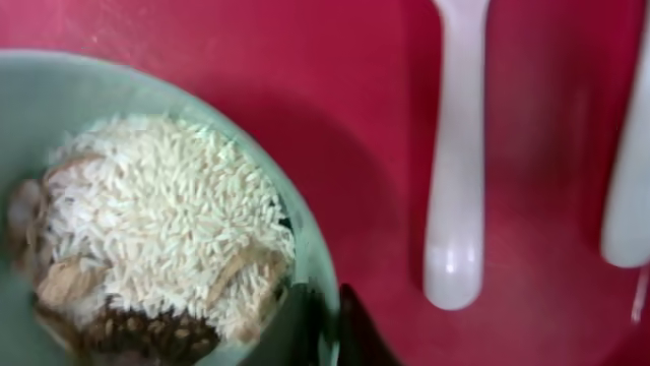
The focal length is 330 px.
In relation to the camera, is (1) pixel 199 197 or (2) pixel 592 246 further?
(2) pixel 592 246

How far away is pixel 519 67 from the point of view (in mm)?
113

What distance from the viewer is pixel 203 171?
3.85 inches

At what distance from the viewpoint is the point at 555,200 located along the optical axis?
0.411ft

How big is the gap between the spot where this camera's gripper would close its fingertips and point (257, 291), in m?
0.02

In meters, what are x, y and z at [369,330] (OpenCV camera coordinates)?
(0.009, 0.029, 0.065)

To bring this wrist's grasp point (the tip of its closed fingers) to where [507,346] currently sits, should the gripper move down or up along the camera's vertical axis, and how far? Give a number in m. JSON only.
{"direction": "down", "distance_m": 0.036}

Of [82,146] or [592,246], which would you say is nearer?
[82,146]

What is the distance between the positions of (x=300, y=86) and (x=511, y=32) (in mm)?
74

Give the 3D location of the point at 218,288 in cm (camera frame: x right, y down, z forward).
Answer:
(-3.2, 3.2, 9.9)

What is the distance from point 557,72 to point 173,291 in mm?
146

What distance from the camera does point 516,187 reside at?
0.12 meters

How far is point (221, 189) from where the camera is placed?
0.321 feet

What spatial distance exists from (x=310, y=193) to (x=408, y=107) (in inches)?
1.78

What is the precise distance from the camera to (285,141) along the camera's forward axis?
0.11m

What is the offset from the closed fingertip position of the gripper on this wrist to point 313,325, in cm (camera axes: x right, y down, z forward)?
(-0.2, 0.3, -1.0)

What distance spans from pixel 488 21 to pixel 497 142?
41 mm

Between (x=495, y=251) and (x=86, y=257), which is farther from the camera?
(x=495, y=251)

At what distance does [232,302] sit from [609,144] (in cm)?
14.4

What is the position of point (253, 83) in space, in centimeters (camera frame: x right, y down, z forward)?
(-2.4, -3.3, 10.8)

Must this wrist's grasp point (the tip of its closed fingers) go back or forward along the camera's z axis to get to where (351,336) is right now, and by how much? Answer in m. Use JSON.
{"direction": "back", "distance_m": 0.032}

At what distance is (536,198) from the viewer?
0.12 meters

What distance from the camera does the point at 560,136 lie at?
0.392ft

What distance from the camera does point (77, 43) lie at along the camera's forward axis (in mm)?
102
